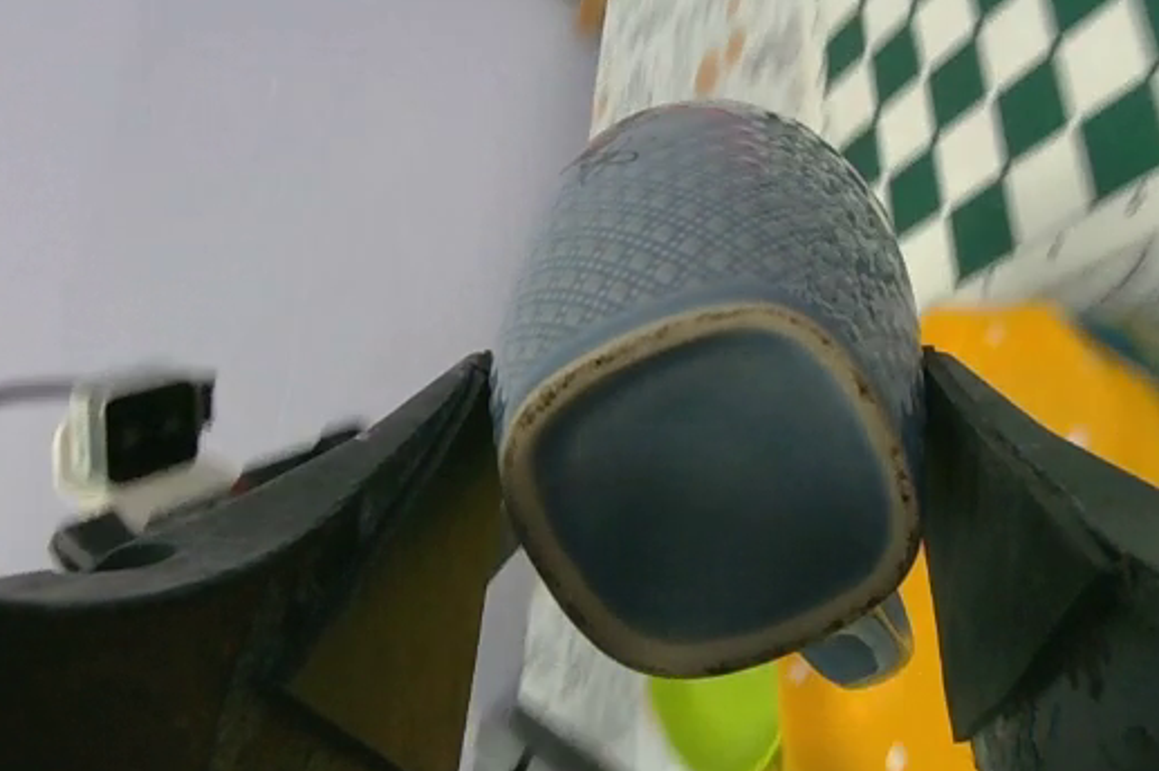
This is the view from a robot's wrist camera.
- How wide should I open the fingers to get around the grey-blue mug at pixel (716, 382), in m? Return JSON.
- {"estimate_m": 0.049}
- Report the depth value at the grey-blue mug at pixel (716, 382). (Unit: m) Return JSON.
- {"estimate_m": 0.101}
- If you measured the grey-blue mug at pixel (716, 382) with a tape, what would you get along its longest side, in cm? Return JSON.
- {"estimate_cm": 7.3}
